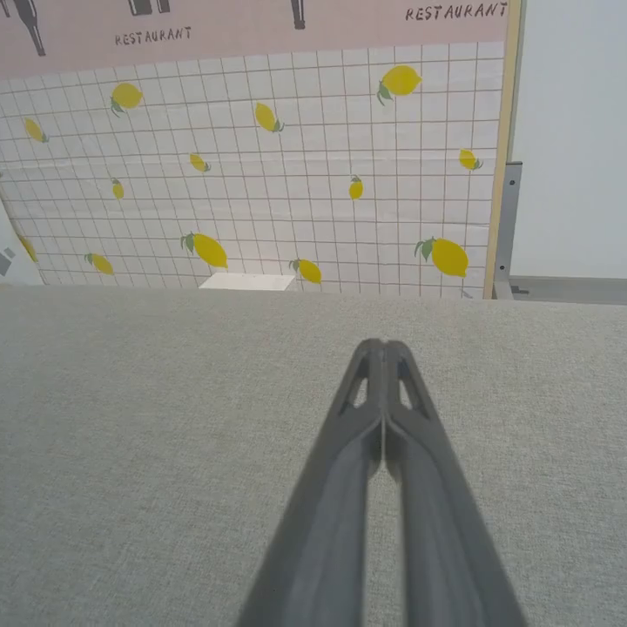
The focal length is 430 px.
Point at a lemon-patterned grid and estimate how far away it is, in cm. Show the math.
Location: (300, 158)
Endpoints: (230, 57), (239, 271)
Span in the image = sqrt((239 - 230)^2 + (271 - 57)^2) = 214 px
Real span: about 47.3 cm
Depth = focal length * real span / span in the image = 430 * 47.3 / 214 = 95.0 cm
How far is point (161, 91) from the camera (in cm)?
90.5
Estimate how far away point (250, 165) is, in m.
0.952
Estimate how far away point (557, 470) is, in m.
0.266
